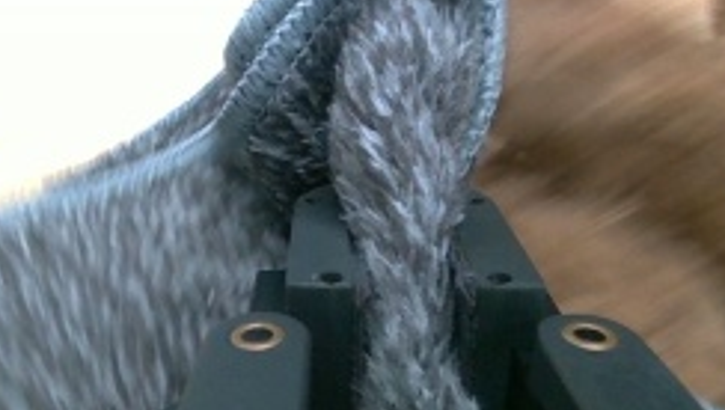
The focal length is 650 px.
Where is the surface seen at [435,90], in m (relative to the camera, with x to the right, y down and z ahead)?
(0.011, -0.017, 0.100)

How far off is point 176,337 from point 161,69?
0.24 metres

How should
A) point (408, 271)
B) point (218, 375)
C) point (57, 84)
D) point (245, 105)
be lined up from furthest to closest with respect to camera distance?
point (57, 84) → point (245, 105) → point (408, 271) → point (218, 375)

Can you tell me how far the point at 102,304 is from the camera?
0.11 metres

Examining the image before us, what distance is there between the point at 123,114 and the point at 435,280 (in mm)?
248

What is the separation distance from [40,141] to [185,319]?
8.33 inches

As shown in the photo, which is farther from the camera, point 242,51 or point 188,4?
point 188,4

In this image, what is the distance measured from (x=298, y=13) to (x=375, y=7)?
0.01 meters

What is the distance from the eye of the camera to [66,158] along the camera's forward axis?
279mm

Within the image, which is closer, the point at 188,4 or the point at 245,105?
the point at 245,105

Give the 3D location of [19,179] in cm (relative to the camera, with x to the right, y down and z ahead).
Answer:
(-14.5, -1.1, 27.0)

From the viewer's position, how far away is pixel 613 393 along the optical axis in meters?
0.07

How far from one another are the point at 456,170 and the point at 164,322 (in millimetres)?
57

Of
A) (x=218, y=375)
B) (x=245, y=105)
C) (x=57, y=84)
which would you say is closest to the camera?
(x=218, y=375)

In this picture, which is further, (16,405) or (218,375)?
(16,405)

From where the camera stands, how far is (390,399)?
8.2 cm

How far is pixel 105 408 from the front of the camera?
0.349 ft

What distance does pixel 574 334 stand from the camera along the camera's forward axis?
0.254 ft

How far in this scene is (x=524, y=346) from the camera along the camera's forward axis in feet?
0.28

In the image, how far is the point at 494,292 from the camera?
8.4cm

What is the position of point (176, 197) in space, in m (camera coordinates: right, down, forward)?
(-0.035, -0.001, 0.122)

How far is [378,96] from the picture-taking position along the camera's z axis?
0.322ft

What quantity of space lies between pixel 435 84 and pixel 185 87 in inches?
9.40
